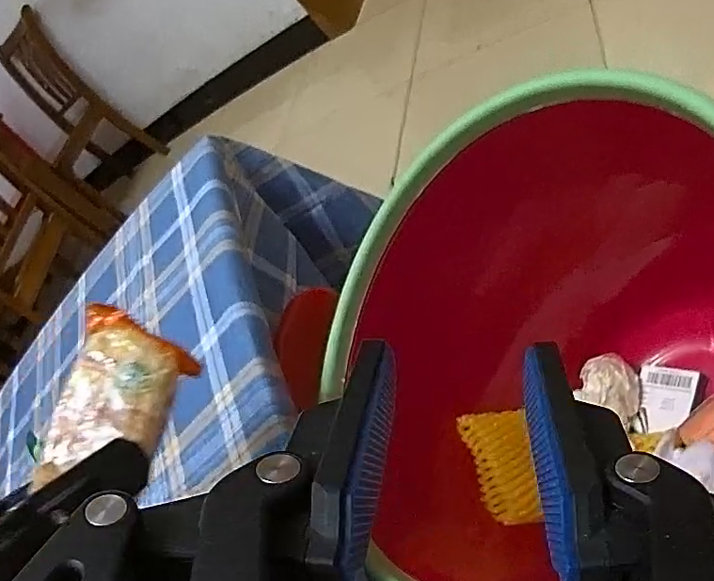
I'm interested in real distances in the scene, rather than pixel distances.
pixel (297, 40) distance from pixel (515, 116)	187 cm
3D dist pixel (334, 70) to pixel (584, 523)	183 cm
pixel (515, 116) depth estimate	27 cm
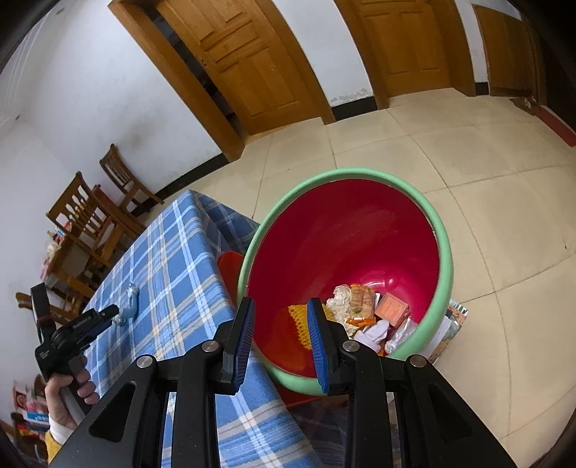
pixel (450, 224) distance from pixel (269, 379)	85 cm
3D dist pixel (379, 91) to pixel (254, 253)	167 cm
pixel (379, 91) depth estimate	123 cm
